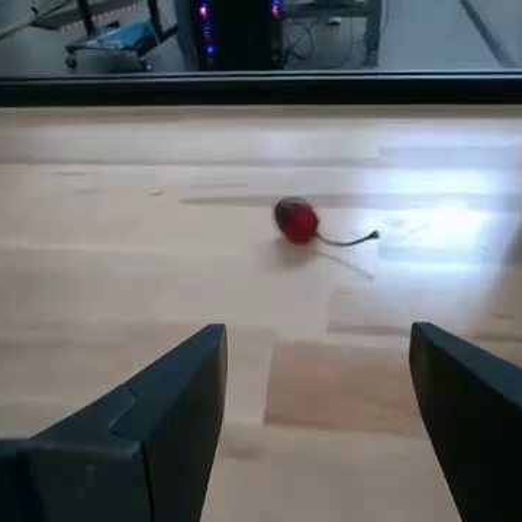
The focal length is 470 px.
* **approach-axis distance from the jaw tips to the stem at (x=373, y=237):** 5.5 in
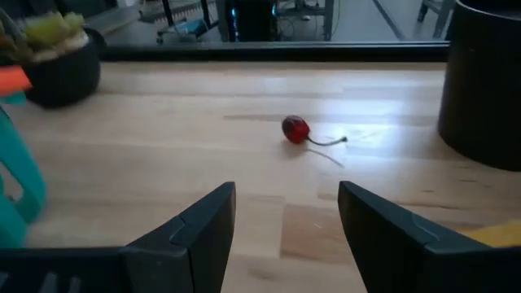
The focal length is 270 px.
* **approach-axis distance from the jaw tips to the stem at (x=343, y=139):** 4.7 in
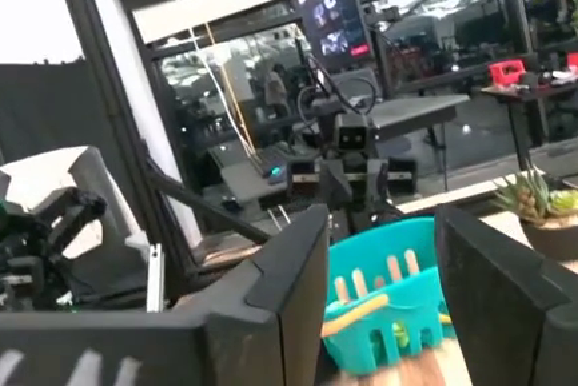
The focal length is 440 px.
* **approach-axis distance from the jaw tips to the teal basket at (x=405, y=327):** 10.4 in
